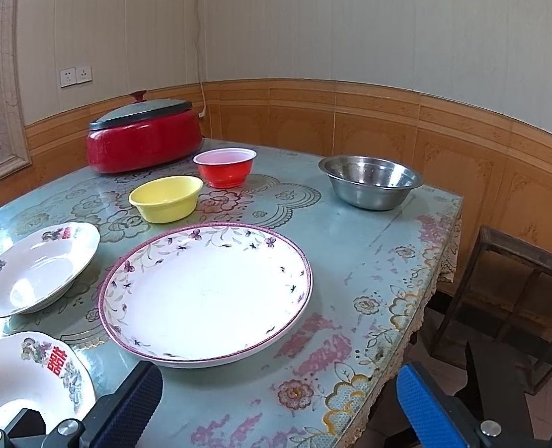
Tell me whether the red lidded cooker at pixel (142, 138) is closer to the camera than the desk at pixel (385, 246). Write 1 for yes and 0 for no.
0
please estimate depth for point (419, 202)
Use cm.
Close to 51.2 cm.
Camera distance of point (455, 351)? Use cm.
Approximately 97.8 cm.
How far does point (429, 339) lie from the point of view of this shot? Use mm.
The depth is 1090 mm.
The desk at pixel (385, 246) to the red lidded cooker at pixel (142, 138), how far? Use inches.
Close to 22.6 in.
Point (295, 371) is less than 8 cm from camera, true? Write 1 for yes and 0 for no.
0
